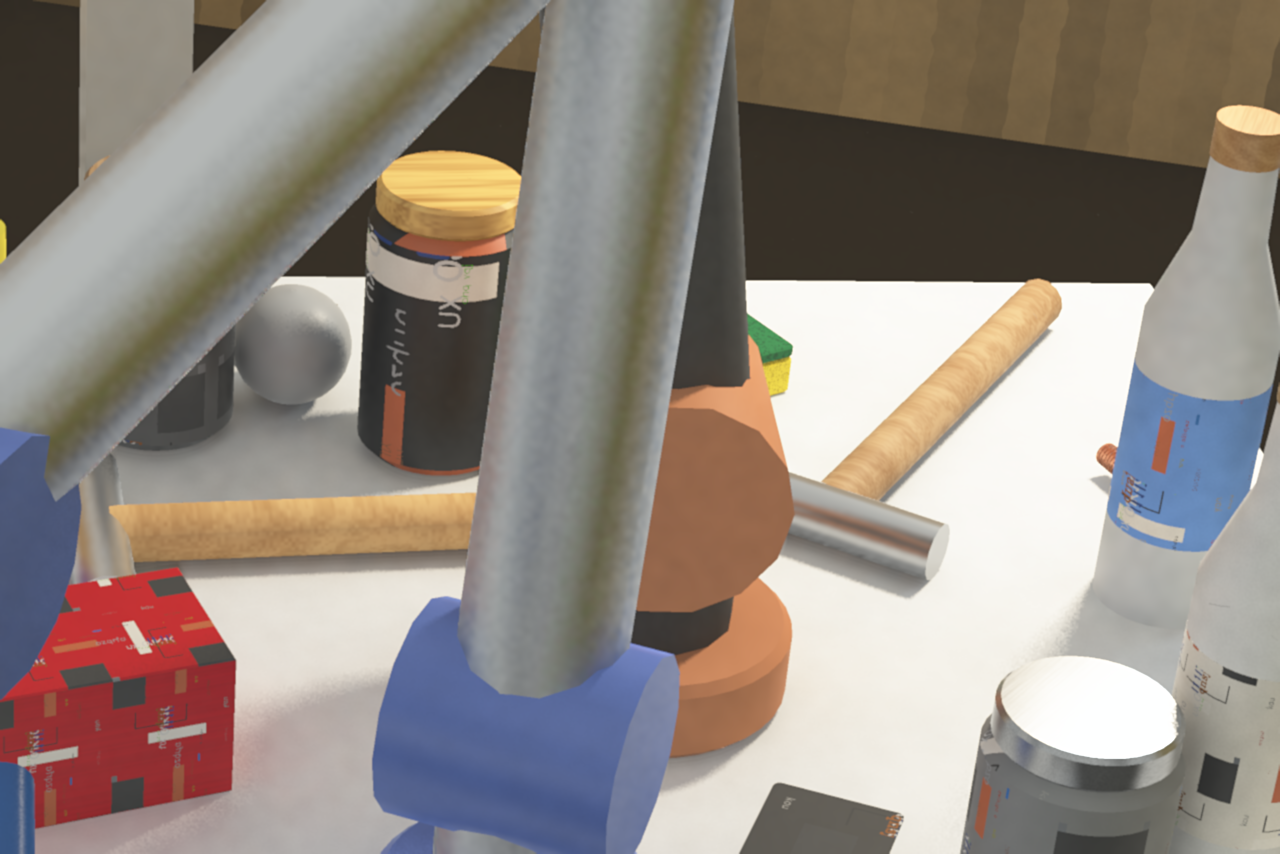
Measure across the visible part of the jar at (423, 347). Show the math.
Physical span ≈ 14.7 cm
Endpoints: (406, 470), (451, 151)
Span in pixels = √((451 − 406)² + (470 − 151)²) = 322 px
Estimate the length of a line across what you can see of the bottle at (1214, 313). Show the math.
Physical span ≈ 23.6 cm
Endpoints: (1154, 626), (1254, 107)
Span in pixels = √((1254 − 1154)² + (626 − 107)²) = 529 px
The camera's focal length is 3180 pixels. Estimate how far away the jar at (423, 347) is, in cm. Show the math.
Depth = focal length × physical span / span in pixels = 3180 × 14.7 / 322 = 145.2 cm
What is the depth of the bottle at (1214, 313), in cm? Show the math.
Depth = focal length × physical span / span in pixels = 3180 × 23.6 / 529 = 141.9 cm
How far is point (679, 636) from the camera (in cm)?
127.7
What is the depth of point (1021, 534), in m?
1.462
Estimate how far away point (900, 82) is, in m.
3.732
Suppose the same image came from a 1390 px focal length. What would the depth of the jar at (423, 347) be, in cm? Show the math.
Depth = focal length × physical span / span in pixels = 1390 × 14.7 / 322 = 63.5 cm
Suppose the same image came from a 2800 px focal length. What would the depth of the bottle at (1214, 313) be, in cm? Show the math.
Depth = focal length × physical span / span in pixels = 2800 × 23.6 / 529 = 124.9 cm
